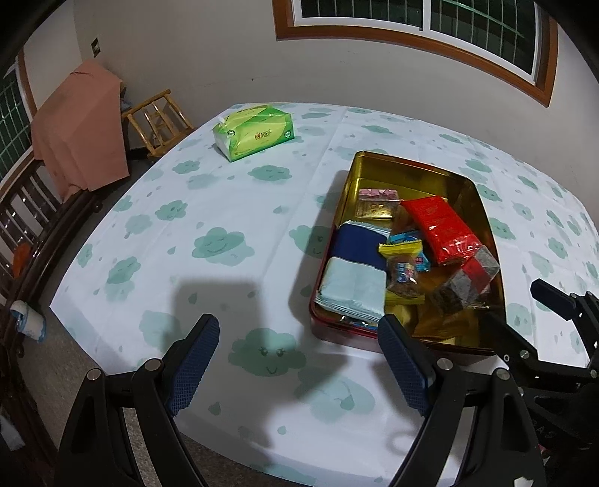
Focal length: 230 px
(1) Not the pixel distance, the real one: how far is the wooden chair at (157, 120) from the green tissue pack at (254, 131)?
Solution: 147.2 cm
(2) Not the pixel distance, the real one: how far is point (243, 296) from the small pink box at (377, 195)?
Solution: 18.5 cm
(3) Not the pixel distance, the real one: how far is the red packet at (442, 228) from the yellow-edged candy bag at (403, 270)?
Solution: 7.0 cm
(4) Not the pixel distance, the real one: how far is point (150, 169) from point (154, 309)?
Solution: 36.0 cm
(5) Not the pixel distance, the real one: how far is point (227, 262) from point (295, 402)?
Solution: 16.4 cm
